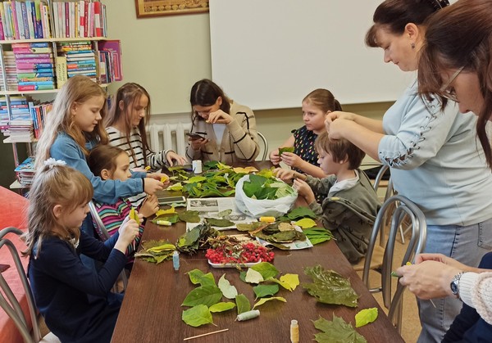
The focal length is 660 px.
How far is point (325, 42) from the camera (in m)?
4.253
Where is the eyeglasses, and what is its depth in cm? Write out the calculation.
Position in the image: (450, 89)
Edge pixels: (446, 97), (463, 65)
Span in the image = sqrt((463 - 446)**2 + (97 - 65)**2) = 36 px
Actual span ~ 10.3 cm
Distance = focal length * actual span / span in the image = 660 * 10.3 / 36 = 188.8 cm
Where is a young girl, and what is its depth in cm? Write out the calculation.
Position in the image: (85, 136)
Edge pixels: (59, 93), (120, 196)
Span in the image = sqrt((120 - 59)**2 + (196 - 93)**2) = 120 px
Actual span ~ 52.0 cm
Distance = focal length * actual span / span in the image = 660 * 52.0 / 120 = 286.0 cm
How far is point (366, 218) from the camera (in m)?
2.626
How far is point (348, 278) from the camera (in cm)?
205.4
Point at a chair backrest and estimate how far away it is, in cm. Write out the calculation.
Position in the image: (408, 255)
Edge pixels: (390, 319), (403, 196)
Span in the image = sqrt((403 - 390)**2 + (319 - 196)**2) = 124 px
Actual span ~ 44.6 cm
Distance = focal length * actual span / span in the image = 660 * 44.6 / 124 = 237.4 cm
